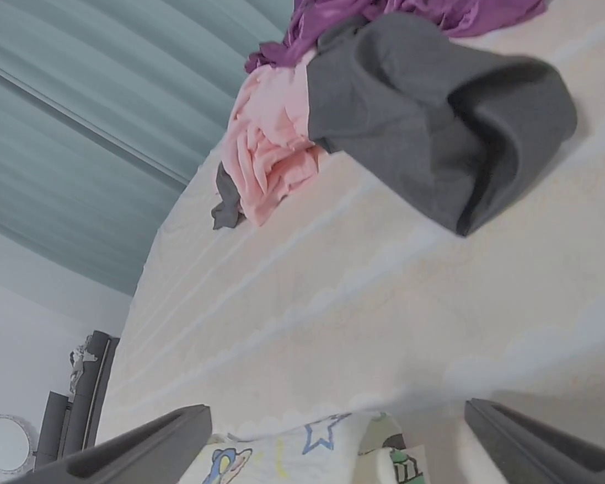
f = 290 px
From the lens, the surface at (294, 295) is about 22.4 cm away.
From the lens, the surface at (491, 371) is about 9.2 cm away.
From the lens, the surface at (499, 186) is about 11.1 cm away.
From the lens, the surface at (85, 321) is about 219.0 cm away.
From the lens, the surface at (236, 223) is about 42.0 cm away.
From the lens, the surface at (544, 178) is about 10.6 cm away.
